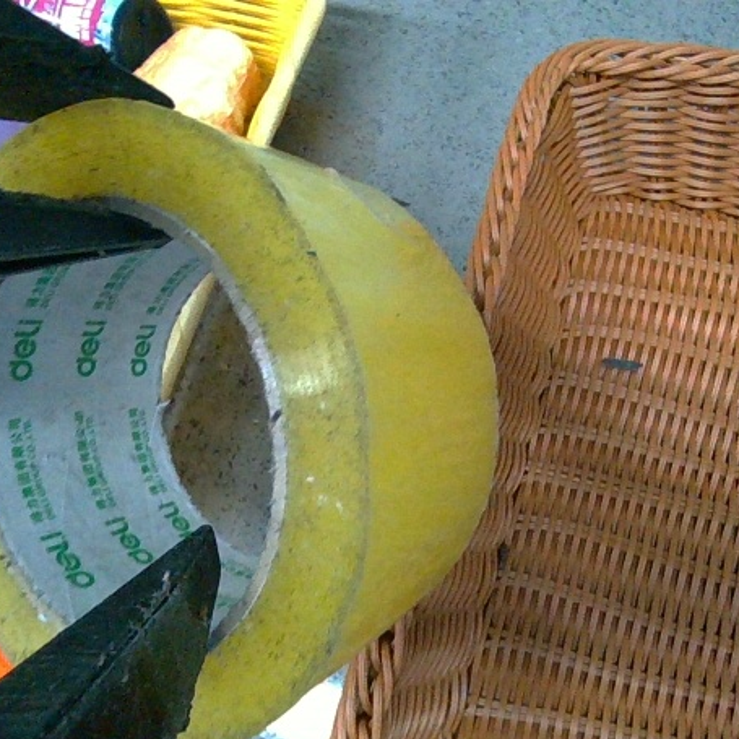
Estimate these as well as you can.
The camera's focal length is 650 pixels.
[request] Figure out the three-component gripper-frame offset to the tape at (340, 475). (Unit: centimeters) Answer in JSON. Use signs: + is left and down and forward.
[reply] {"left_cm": 1.9, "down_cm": -1.5, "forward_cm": -0.2}
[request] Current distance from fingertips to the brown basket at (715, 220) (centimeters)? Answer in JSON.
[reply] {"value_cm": 24.6}
